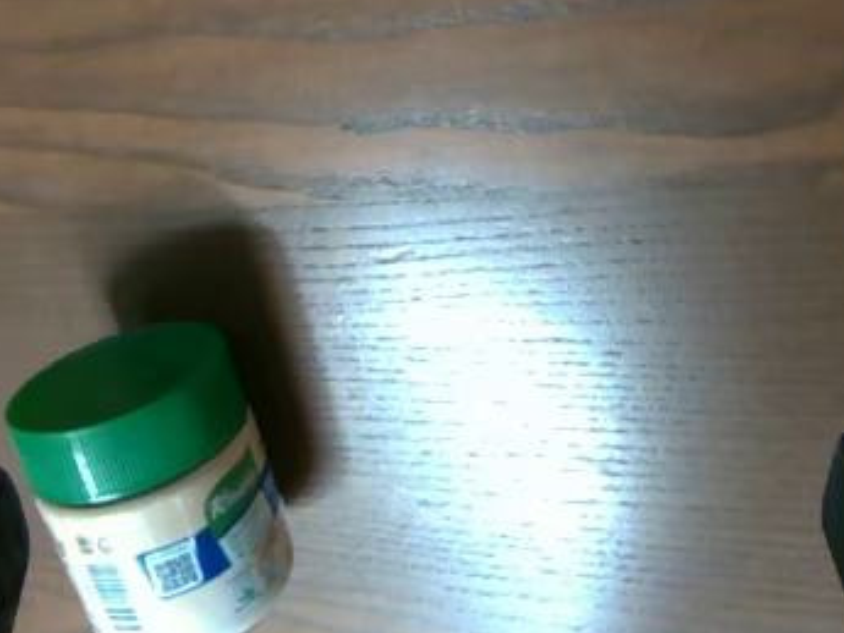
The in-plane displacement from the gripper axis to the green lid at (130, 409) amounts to 7.3 centimetres left and 5.9 centimetres down.
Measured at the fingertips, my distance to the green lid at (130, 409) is 13.7 centimetres.
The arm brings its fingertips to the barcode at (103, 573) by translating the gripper 8.3 centimetres left, 10.5 centimetres down and 8.6 centimetres forward.
